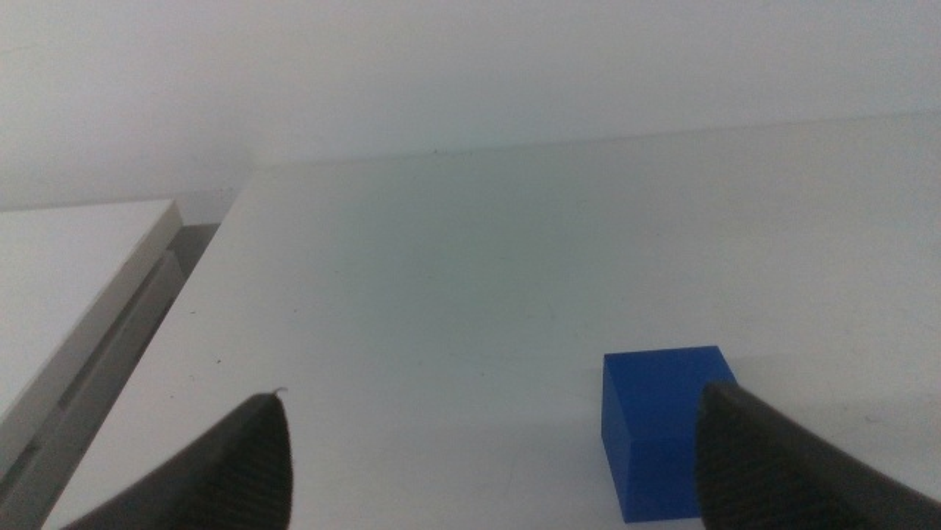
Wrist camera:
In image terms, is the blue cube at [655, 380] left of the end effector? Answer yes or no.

no

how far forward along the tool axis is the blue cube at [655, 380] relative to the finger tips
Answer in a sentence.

Along the tool axis, the blue cube at [655, 380] sits beyond the tool tip by 140 millimeters.

